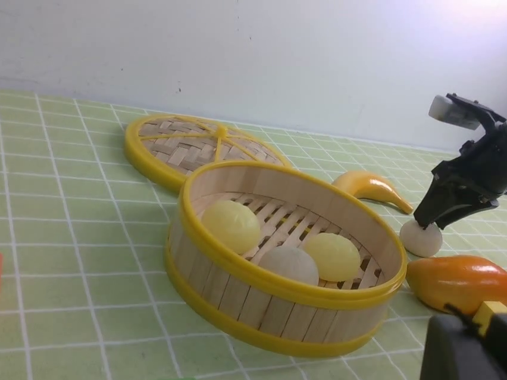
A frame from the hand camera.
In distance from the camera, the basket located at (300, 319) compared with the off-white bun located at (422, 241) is closer.
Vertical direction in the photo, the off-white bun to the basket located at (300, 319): down.
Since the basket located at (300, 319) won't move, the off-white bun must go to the left in the image to meet it.
